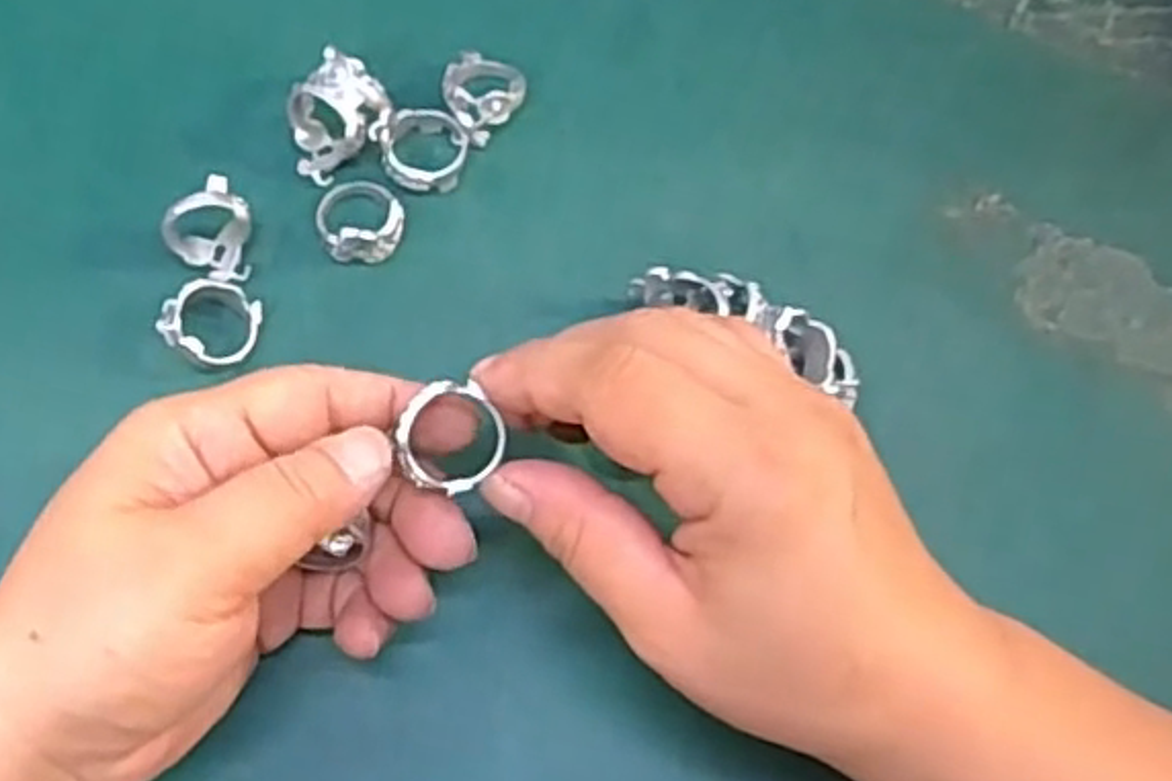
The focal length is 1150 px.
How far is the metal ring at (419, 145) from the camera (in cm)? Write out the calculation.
Opposite edges: (379, 151), (470, 151)
Actual span ≈ 2.7 cm
Span in the image = 470 - 379 = 91 px
Depth = focal length * actual span / span in the image = 1150 * 2.7 / 91 = 34.1 cm
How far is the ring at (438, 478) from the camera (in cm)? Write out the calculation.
Opposite edges: (450, 379), (450, 499)
Actual span ≈ 2.8 cm
Span in the image = 499 - 379 = 120 px
Depth = focal length * actual span / span in the image = 1150 * 2.8 / 120 = 26.8 cm
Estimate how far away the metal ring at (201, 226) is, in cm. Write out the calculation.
Opposite edges: (215, 173), (215, 277)
Actual span ≈ 3.0 cm
Span in the image = 277 - 173 = 104 px
Depth = focal length * actual span / span in the image = 1150 * 3.0 / 104 = 33.2 cm
